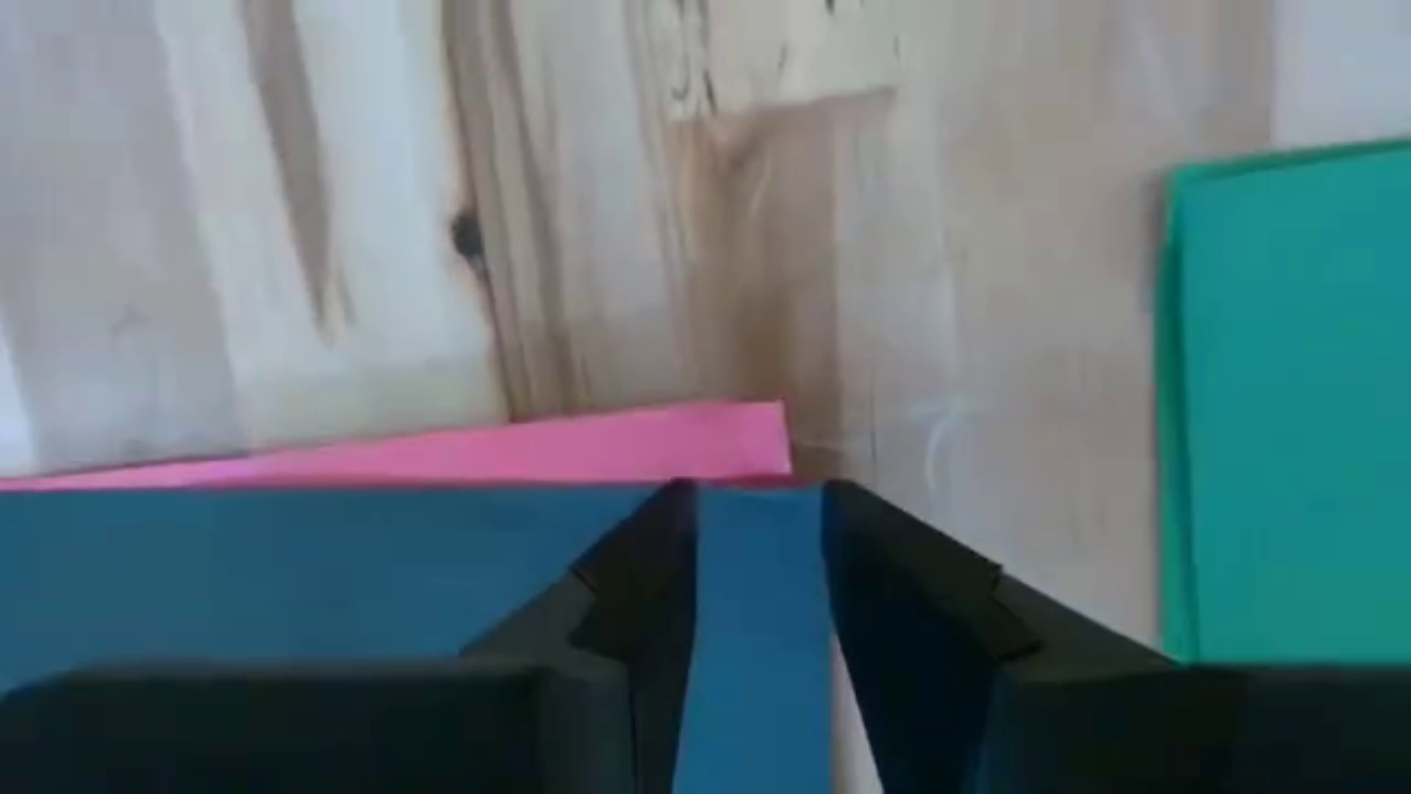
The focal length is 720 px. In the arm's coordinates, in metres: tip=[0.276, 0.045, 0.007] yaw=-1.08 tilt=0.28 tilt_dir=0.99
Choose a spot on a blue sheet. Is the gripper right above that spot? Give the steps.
Blue sheet: pixel (289, 576)
Spot straight below the gripper: (776, 495)
Offset right in the picture ≈ -0.090 m
Offset up in the picture ≈ -0.019 m
Picture right, in the arm's axes = (cos(yaw), sin(yaw)) = (cos(-1.08), sin(-1.08)) = (0.471, -0.882)
Picture up, in the arm's axes = (-sin(yaw), cos(yaw)) = (0.882, 0.471)
Move = offset right · picture right + offset up · picture up = -0.090 · (0.471, -0.882) + (-0.019) · (0.882, 0.471) = (-0.059, 0.070) m
New position = tip + move = (0.276, 0.045) + (-0.059, 0.070) = (0.217, 0.115) m
Length of the move = √((-0.059)² + 0.070²) = 0.092 m
Lined up (within 0.02 m)? 0.092 ≥ 0.02, so no
